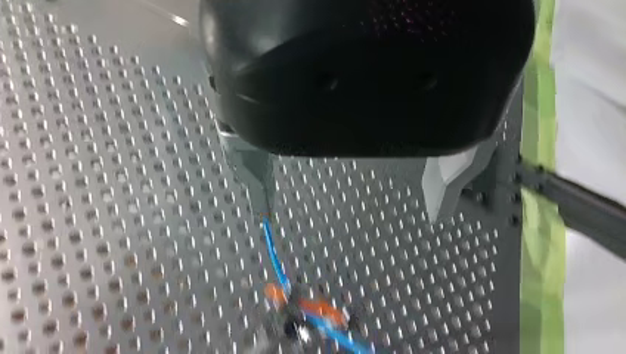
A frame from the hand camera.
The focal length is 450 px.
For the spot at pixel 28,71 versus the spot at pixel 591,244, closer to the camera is the spot at pixel 28,71.
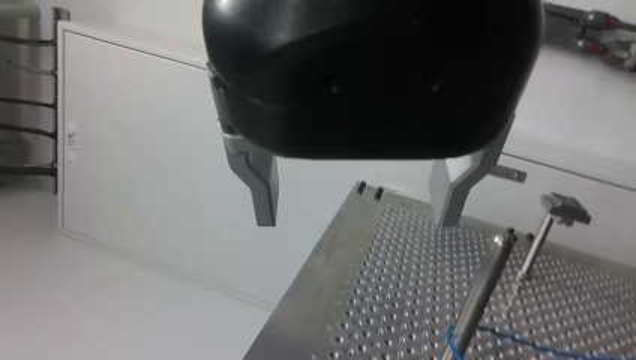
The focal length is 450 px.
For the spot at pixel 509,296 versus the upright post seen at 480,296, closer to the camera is the upright post seen at 480,296.
